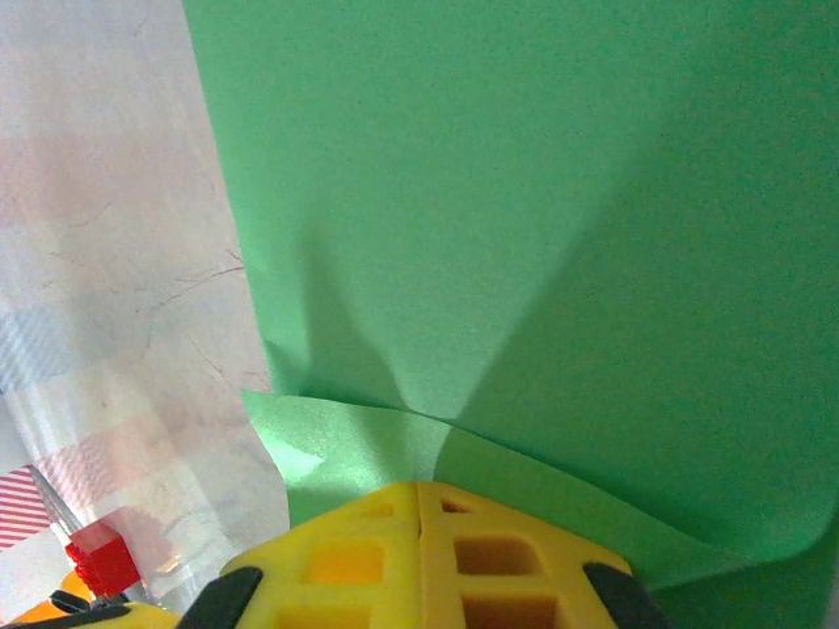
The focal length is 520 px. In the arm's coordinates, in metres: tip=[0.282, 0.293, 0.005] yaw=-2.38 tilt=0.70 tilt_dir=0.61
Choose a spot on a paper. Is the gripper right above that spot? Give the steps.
Paper: pixel (525, 197)
Where the gripper would land: (427, 505)
Error right in the image ~ 0.018 m
Error up in the image ~ 0.058 m
Image right, in the arm's axes = (cos(yaw), sin(yaw)) = (cos(-2.38), sin(-2.38)) = (-0.724, -0.690)
Image up, in the arm's axes = (-sin(yaw), cos(yaw)) = (0.690, -0.724)
Move = error right * image right + error up * image up = 0.018 * (-0.724, -0.690) + 0.058 * (0.690, -0.724) = (0.027, -0.054) m
Target = tip + move = (0.282, 0.293) + (0.027, -0.054) = (0.309, 0.239) m
Length of the move = sqrt(0.027**2 + (-0.054)**2) = 0.060 m
Lined up (within 0.02 m)? 0.060 >= 0.02, so no
